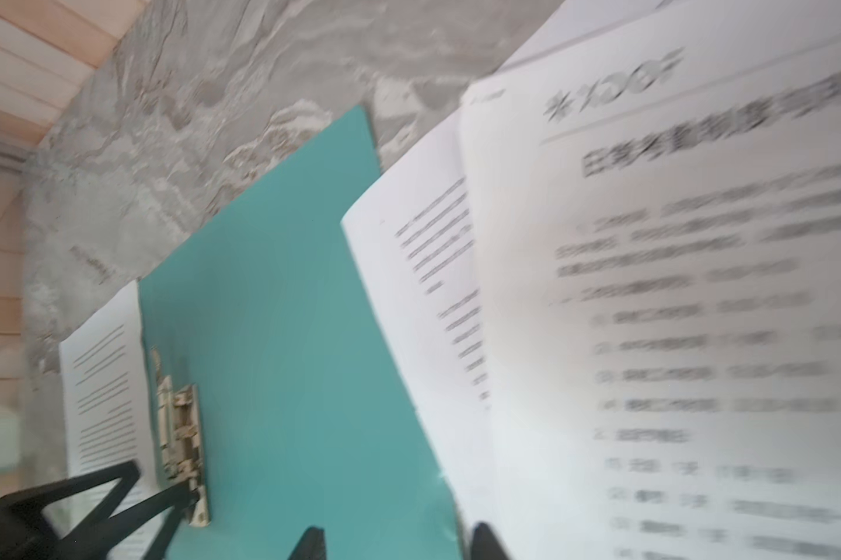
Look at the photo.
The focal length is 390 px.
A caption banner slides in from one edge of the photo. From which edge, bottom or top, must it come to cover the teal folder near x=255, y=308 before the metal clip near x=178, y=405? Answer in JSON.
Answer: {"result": "top"}
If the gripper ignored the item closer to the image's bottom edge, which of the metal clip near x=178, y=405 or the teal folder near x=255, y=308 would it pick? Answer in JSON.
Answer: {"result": "the teal folder"}
